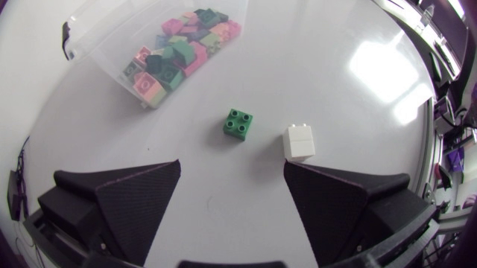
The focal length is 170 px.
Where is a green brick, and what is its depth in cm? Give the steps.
Location: (239, 119)
Edge pixels: (233, 136), (241, 112)
Size in pixels = √((241 − 233)² + (136 − 112)²) = 25 px
Actual size ≈ 3.3 cm
Distance = focal length × actual size ÷ size in pixels = 170 × 3.3 ÷ 25 = 22.4 cm
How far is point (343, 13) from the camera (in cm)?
36.2
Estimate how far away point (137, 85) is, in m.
0.19
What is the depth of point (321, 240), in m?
0.06
